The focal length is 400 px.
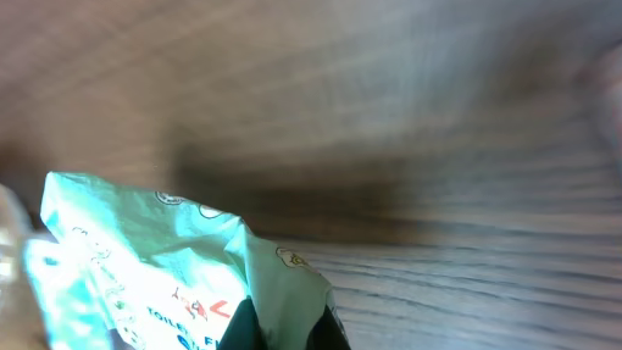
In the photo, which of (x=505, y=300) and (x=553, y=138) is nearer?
(x=553, y=138)

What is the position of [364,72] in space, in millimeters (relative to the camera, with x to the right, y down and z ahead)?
(18, -34, 133)

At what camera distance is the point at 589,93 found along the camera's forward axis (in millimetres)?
112

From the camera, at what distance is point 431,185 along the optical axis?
137mm

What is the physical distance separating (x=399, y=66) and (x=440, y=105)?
0.018 m

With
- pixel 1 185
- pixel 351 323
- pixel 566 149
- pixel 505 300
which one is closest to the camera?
pixel 566 149

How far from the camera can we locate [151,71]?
16.7 cm

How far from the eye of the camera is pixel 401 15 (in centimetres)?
12.3

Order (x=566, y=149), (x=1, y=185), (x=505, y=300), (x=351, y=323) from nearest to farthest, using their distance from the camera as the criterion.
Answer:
(x=566, y=149), (x=505, y=300), (x=351, y=323), (x=1, y=185)

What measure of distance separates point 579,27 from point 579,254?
0.223 feet

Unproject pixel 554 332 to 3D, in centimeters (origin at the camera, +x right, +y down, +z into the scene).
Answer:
(8.4, 5.4, 13.7)

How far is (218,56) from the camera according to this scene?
153 millimetres

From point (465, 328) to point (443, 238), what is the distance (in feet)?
0.125

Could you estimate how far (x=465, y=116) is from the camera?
0.126 m

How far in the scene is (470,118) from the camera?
0.126 meters

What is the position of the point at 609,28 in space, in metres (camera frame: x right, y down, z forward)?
(0.078, -0.038, 0.106)

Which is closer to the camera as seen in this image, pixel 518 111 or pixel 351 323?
pixel 518 111

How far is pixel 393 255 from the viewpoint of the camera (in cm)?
15.2

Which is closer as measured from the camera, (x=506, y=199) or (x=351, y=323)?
(x=506, y=199)

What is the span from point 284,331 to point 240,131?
0.325 feet

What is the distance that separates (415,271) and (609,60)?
0.292 ft

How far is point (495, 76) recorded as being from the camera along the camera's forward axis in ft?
0.391

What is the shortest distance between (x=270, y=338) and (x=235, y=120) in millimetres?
103
